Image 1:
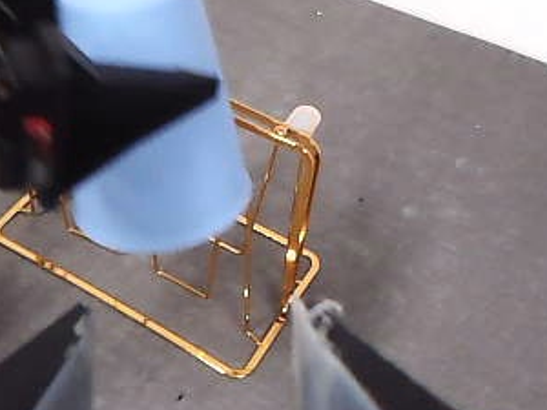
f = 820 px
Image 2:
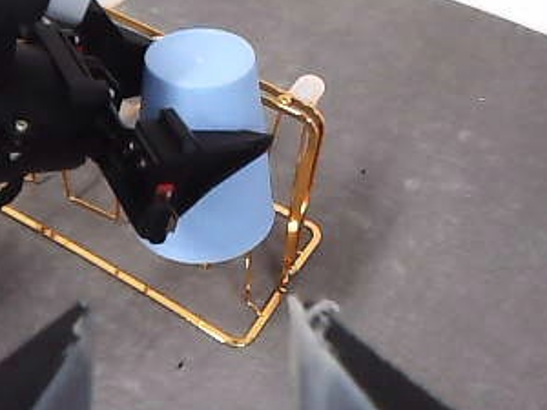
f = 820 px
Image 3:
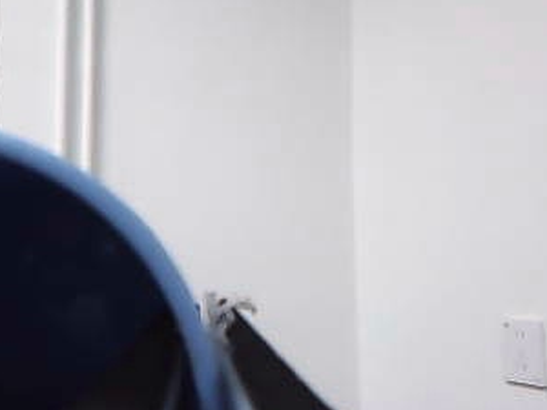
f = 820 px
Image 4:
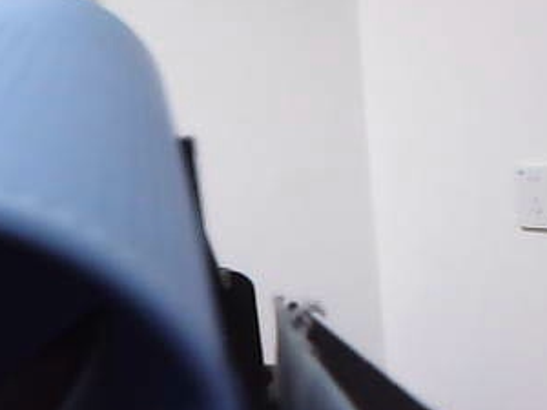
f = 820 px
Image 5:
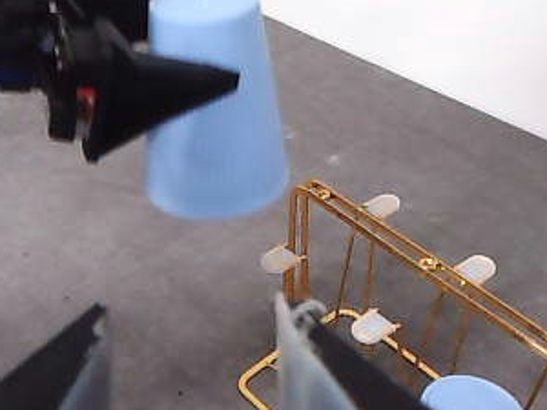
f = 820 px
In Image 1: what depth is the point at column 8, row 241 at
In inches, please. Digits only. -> 24.0
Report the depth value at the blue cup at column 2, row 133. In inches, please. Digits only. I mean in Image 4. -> 4.3
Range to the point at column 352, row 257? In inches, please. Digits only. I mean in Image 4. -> 63.6
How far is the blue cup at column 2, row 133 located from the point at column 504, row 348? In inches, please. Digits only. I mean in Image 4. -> 52.2
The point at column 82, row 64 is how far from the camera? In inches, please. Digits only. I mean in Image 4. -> 5.7
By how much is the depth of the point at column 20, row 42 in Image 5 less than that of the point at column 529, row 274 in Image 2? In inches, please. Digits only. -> 10.5
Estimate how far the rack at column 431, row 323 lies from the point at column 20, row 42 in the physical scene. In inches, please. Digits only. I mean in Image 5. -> 17.1
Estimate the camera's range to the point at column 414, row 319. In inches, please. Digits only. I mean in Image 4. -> 60.5
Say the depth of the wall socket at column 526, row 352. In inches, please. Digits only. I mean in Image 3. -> 50.4
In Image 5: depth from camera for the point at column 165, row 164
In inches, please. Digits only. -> 17.0
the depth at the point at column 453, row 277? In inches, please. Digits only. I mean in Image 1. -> 25.4
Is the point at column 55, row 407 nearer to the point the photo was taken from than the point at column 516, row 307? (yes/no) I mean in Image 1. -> yes
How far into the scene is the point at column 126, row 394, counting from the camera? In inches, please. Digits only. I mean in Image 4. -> 4.7
